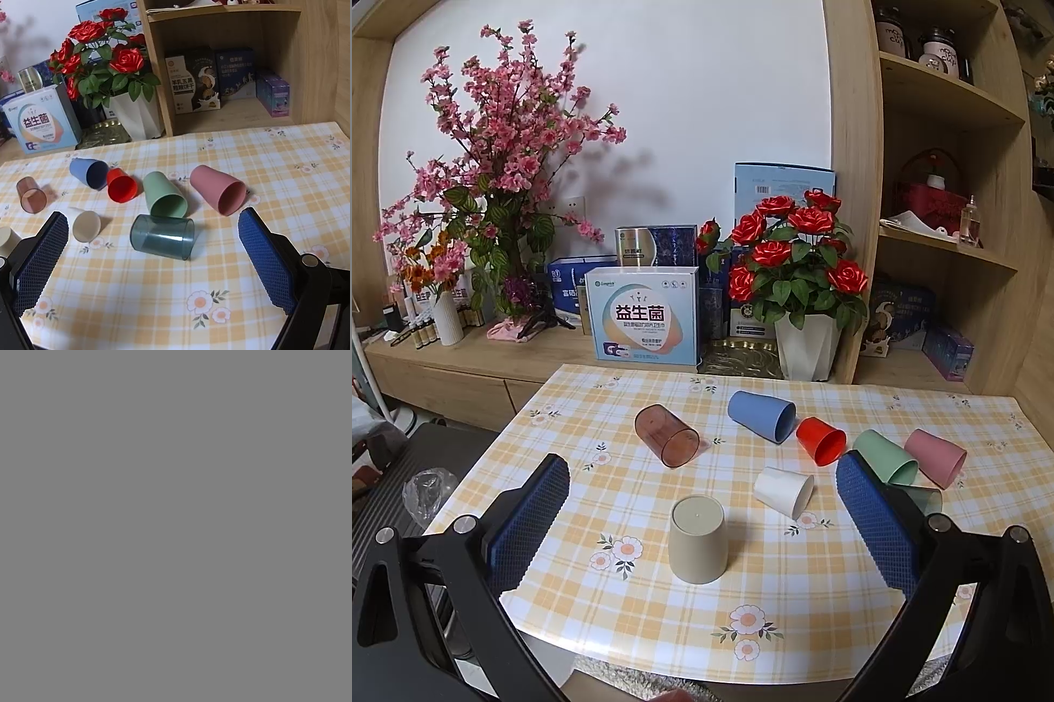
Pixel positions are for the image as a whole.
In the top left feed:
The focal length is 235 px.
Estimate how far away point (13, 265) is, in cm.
7.0
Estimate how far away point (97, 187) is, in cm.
55.9
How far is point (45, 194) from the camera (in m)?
0.59
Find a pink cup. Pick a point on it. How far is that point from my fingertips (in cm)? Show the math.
Where the fingertips would meet: at (152, 218), depth ~ 12.9 cm
Pink cup: at (217, 190), depth ~ 39.0 cm
Forward = object depth - fingertip depth = 39.0 - 12.9 = 26.1 cm
Right of the fingertips ~ 11.4 cm
Down from the fingertips ~ 2.7 cm
Straight-line distance = sqrt(forward**2 + right**2 + down**2) = sqrt(26.1**2 + 11.4**2 + 2.7**2) = 28.6 cm
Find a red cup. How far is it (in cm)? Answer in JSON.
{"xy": [121, 185], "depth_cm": 51.2}
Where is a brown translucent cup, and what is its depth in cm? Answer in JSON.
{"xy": [31, 195], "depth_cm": 50.9}
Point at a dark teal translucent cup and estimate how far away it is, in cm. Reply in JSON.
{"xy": [163, 236], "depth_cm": 33.7}
